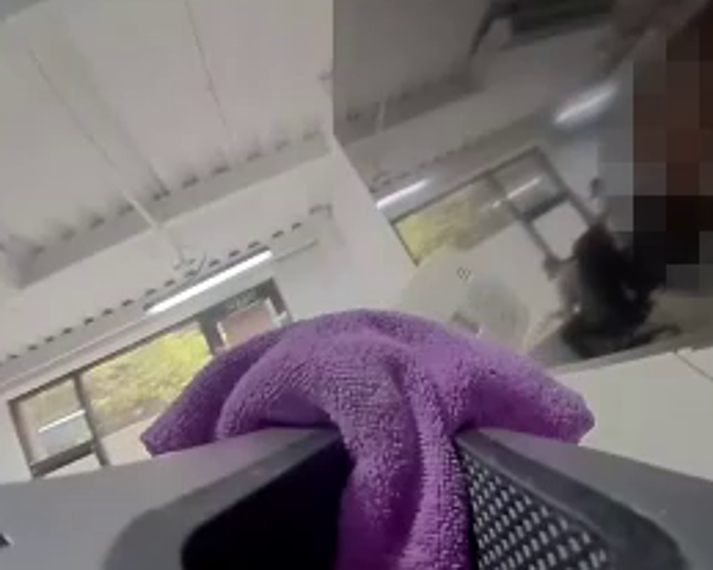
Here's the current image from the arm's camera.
How much farther than the cloth @ [395, 543] is the spot at pixel [601, 254] from the camera? Roughly is fine.
263 mm

Measure how far the cloth @ [395, 543] and the spot at pixel [686, 249] are from each other. Roughly is fine.
311 mm

Quick one: depth of the spot at pixel [425, 444]? Roughly is fine.
100 mm

